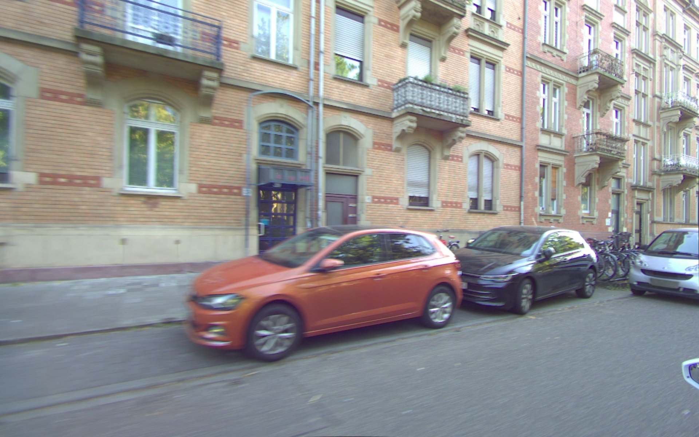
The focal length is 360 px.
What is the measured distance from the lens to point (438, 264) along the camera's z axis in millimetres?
5292

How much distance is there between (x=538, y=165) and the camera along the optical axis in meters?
16.3

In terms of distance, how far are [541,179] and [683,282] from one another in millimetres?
9733

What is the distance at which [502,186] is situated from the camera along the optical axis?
14708mm

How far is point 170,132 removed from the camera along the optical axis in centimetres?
913

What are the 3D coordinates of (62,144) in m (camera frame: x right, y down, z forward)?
(-5.98, -1.53, 7.40)

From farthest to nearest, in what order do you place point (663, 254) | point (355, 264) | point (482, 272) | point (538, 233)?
point (663, 254), point (538, 233), point (482, 272), point (355, 264)

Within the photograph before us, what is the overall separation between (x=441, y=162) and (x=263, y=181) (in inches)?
260

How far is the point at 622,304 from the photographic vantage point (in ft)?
23.2

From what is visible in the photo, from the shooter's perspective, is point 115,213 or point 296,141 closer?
point 115,213

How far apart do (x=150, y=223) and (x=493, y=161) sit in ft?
40.5

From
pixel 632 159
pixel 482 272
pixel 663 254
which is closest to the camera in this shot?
pixel 482 272

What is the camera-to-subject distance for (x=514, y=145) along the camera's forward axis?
49.4 feet

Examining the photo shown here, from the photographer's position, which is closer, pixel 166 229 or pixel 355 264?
pixel 355 264

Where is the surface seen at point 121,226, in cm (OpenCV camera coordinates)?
(-506, 11, 787)

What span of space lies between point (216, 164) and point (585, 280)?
9.05m

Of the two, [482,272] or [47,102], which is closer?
[482,272]

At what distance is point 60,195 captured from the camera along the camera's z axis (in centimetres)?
740

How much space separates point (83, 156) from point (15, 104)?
1.39 meters

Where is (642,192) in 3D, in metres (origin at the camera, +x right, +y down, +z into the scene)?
(17.07, -1.63, 21.11)

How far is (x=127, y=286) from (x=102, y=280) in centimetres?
94

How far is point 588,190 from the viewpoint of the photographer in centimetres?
1834

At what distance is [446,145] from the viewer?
1286cm
